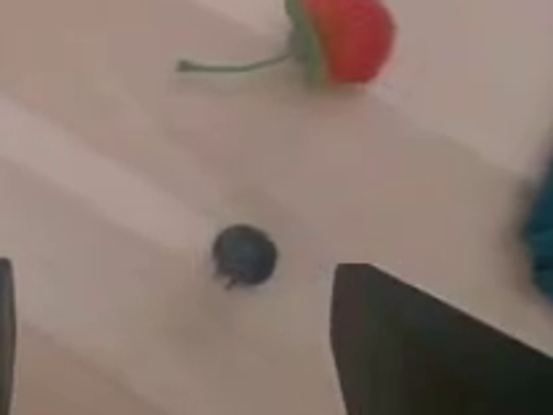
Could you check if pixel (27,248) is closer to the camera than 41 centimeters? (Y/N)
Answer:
Y.
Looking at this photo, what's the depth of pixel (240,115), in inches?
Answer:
I'd say 8.8 inches.
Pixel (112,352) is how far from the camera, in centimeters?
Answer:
About 21.1 centimeters.
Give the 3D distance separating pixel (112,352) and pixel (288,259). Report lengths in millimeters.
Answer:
It comes to 49 millimeters.
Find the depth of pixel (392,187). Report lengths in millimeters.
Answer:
Close to 225 millimeters.
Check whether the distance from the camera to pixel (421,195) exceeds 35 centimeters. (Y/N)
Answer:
N.
